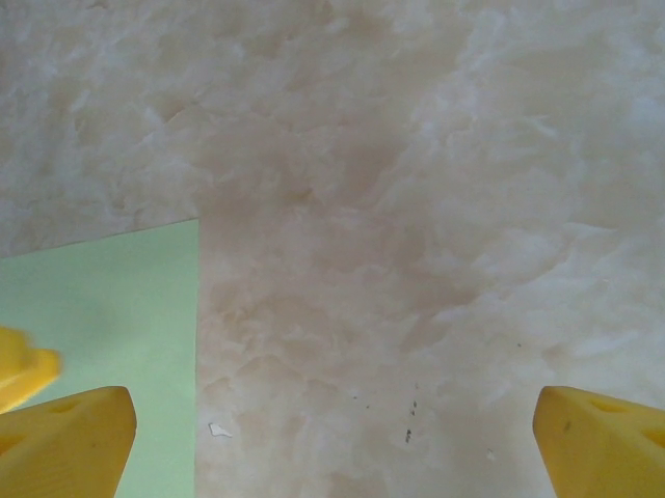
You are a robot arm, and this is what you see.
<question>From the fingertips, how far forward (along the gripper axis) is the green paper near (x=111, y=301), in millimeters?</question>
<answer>181mm</answer>
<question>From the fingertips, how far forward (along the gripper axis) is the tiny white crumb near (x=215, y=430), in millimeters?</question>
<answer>106mm</answer>
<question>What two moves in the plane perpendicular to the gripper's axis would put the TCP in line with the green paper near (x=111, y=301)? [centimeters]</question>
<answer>left: 16.0cm, then down: 8.6cm</answer>
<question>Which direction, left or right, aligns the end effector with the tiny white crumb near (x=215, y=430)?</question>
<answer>left</answer>
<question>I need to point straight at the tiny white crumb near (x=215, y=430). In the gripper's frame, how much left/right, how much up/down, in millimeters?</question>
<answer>left: 71mm, then down: 130mm</answer>
